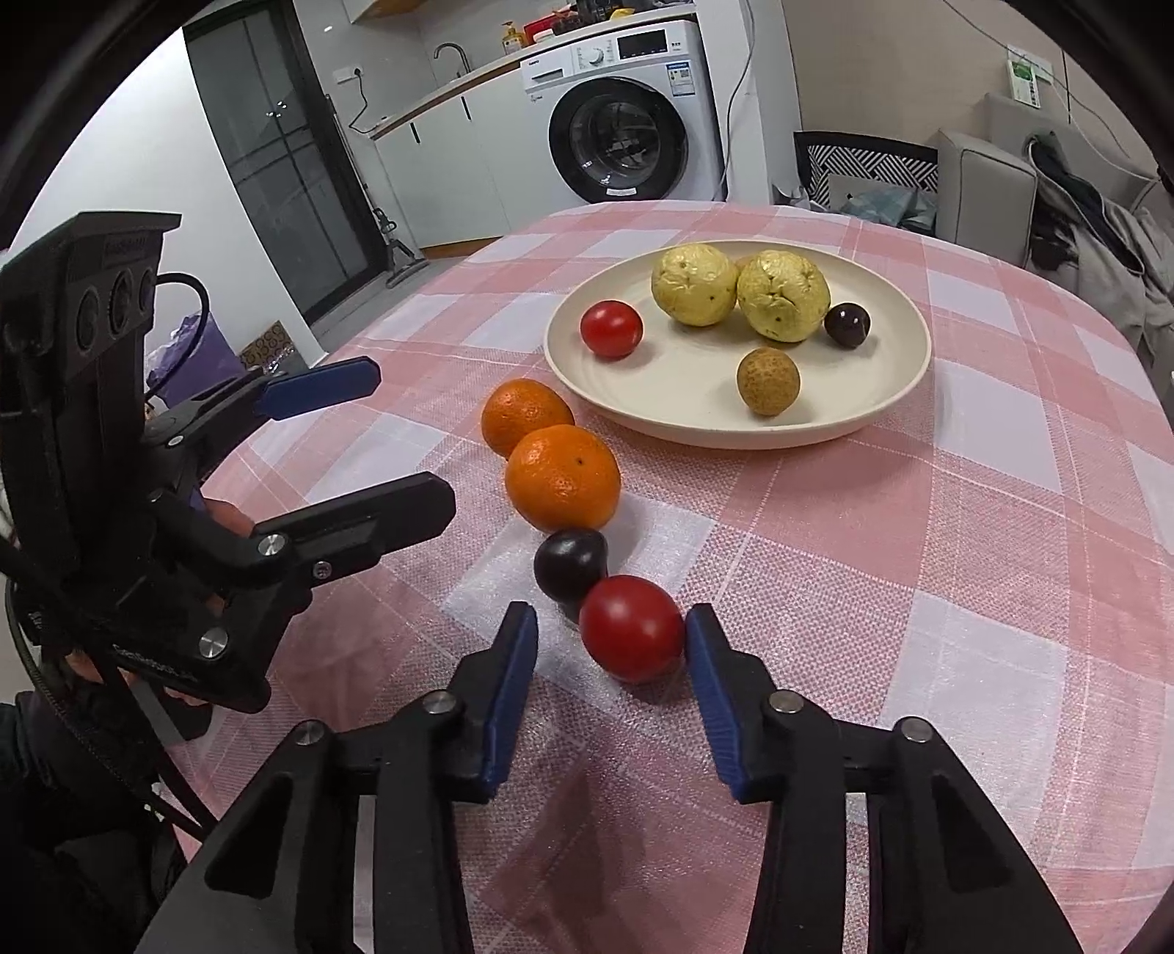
Would carrying the cloth near (968, 561) to the plate near (674, 389) move it farther from the camera or closer to the camera? -> Farther
If the robot picked up the red cherry tomato near (629, 624), which horizontal direction would it need to carry it to reach the cloth near (968, 561)? -> Right
Robot gripper fingers open to 1.3 centimeters: is the red cherry tomato near (629, 624) too wide to fit between them? -> Yes
If the robot picked up the plate near (674, 389) and carried it over to the red cherry tomato near (629, 624), would it move up or down in the image? -> Down
To reach the plate near (674, 389), which way would the cloth near (968, 561) need to slide across the image, right or left? -> Left
The plate near (674, 389) remains still. In the picture, must the cloth near (968, 561) travel down or up to get to it? -> Up
To end up at the plate near (674, 389), does the red cherry tomato near (629, 624) have to move farther from the camera or closer to it? -> Farther
